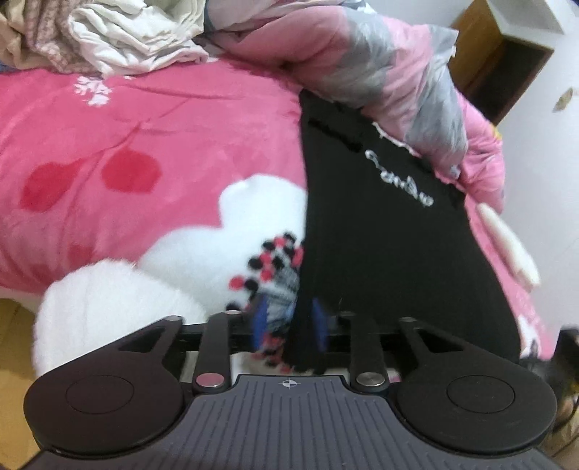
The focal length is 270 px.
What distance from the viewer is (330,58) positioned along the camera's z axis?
0.47 metres

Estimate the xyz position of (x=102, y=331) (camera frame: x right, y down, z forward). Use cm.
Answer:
(-9.3, 4.7, 10.4)

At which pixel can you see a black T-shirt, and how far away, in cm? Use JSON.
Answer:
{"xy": [380, 235], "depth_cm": 28.9}

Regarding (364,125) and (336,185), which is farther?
(364,125)

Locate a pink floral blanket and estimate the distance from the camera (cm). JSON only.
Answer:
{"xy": [144, 144], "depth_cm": 18.7}

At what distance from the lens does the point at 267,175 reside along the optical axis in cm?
24.9

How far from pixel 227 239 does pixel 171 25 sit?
355 millimetres

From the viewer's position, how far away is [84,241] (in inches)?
5.34

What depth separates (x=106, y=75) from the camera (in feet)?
0.70

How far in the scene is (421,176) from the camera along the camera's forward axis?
573 mm

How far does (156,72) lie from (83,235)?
0.903ft

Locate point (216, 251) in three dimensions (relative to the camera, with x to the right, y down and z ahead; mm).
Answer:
(-49, 9, 174)

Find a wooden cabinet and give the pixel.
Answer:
[499, 61]

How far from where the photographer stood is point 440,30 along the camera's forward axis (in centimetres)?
50.5

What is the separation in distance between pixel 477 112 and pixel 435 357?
3.393ft

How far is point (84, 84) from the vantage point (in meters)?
0.19

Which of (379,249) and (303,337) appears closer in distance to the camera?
(303,337)

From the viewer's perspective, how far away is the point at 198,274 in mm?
164

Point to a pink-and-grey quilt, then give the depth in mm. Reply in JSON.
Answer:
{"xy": [380, 72], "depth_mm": 500}

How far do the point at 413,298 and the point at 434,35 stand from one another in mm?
719

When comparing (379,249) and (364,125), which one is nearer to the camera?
(379,249)
